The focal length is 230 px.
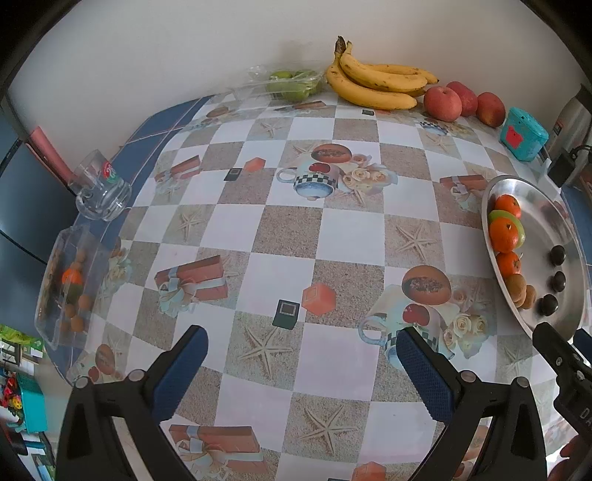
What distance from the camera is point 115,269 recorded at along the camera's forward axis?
25.4cm

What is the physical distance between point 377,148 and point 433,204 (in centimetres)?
11.0

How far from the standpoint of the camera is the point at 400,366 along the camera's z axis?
6.55 inches

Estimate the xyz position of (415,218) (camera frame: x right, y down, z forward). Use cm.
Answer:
(12.7, -4.6, 22.5)

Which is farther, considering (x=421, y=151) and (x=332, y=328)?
(x=421, y=151)

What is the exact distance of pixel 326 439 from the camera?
0.148 meters

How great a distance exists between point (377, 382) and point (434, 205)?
0.202m

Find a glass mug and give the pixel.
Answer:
[101, 188]

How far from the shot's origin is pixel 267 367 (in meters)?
0.183

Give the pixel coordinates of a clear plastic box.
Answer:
(64, 285)

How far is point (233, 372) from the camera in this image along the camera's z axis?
0.184 meters

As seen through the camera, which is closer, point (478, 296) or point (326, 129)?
point (478, 296)

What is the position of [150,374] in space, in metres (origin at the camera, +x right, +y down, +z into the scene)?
(-0.056, 0.042, 0.063)

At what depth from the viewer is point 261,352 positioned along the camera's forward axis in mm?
189

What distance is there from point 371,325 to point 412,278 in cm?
6.1

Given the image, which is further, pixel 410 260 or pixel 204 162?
pixel 204 162

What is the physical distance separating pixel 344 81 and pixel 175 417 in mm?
540

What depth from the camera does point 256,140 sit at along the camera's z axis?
0.313 m

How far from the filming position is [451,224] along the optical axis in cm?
21.5
